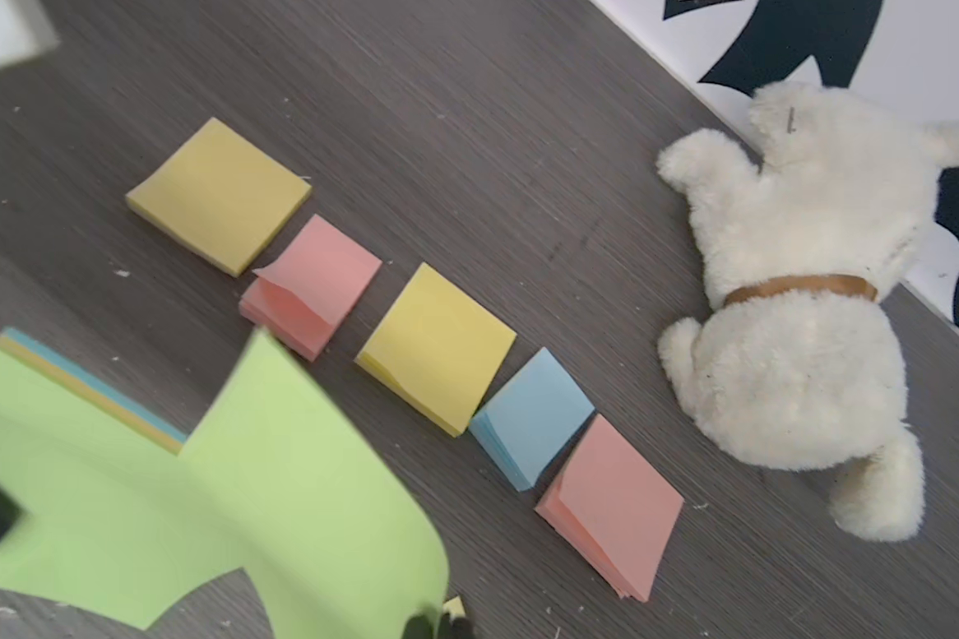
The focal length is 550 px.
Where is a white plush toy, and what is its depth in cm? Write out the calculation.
Location: (785, 377)
Edge pixels: (773, 466), (824, 89)
Size in pixels = √((824 − 773)² + (466 − 89)²) = 380 px
True size ≈ 22.6 cm
Distance from the camera = focal length × true size / size in pixels = 550 × 22.6 / 380 = 32.7 cm
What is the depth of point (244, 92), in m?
0.374
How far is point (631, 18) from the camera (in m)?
0.521
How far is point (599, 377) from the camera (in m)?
0.379
